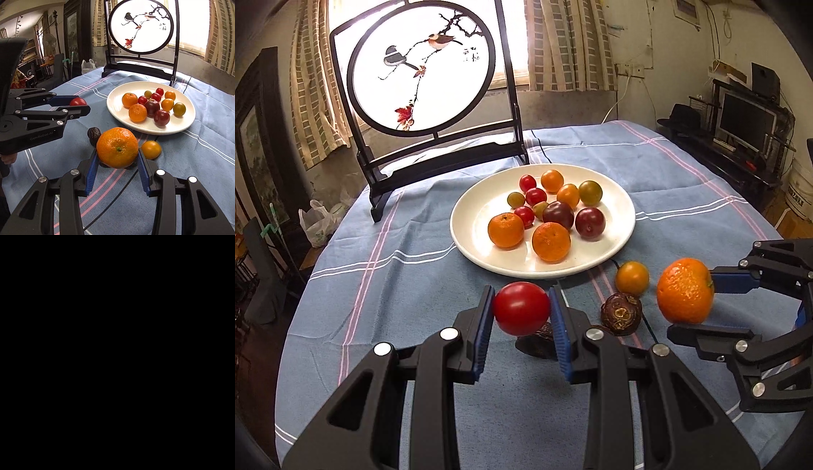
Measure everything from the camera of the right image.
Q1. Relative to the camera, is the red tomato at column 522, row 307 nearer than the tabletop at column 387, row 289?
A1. Yep

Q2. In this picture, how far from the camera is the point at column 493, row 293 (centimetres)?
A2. Depth: 11.3cm.

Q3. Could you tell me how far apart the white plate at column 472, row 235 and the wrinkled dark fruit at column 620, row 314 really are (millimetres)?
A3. Approximately 209mm.

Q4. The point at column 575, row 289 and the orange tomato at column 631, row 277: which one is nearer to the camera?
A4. That would be the orange tomato at column 631, row 277.

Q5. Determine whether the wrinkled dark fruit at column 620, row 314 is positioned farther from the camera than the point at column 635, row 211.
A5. Nope

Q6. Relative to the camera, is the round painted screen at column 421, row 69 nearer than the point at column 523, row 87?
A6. Yep

